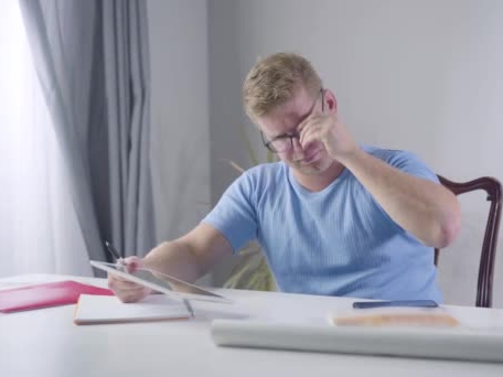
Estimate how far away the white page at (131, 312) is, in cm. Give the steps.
Opposite edges: (74, 313), (191, 314)
True span ≈ 19.4 cm
Span in pixels = √((191 - 74)² + (314 - 313)²) = 117 px
Focal length ≈ 660 px
Depth = focal length · true span / span in pixels = 660 · 19.4 / 117 = 109.4 cm
